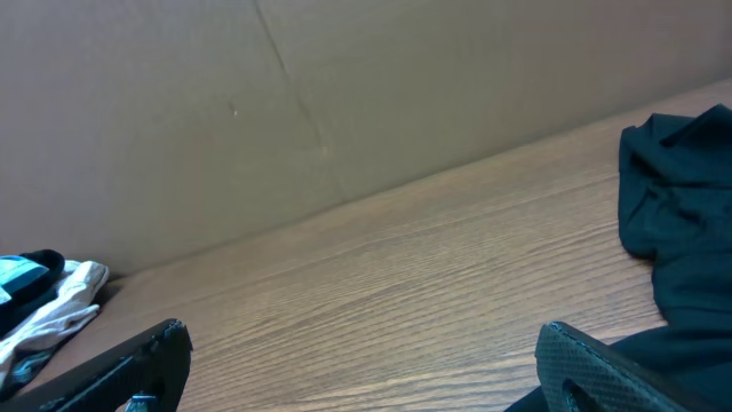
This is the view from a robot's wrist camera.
How far must I translate sideways so my jaws align with the black garment at (675, 205)? I need it in centimeters. Write numbers in words.

right twenty-eight centimetres

gripper pushed 40 centimetres where it points... still short of the black garment at (675, 205)?

no

